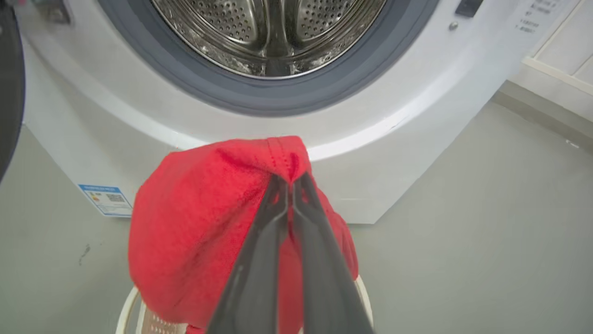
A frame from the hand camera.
What is the distance between the camera and the spot at (543, 164)? Answer in centimetres. Answer: roughly 94.8 cm
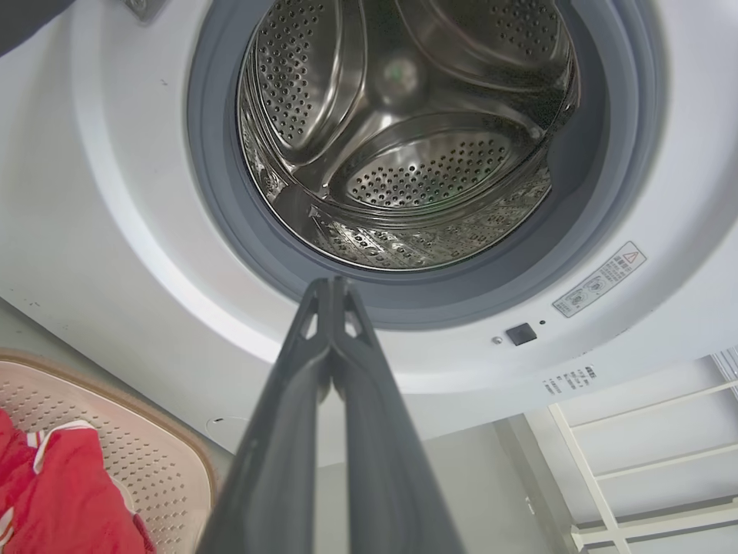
What is the distance between the camera and the spot at (491, 285)? Answer in centimetres. Answer: roughly 36.8 cm
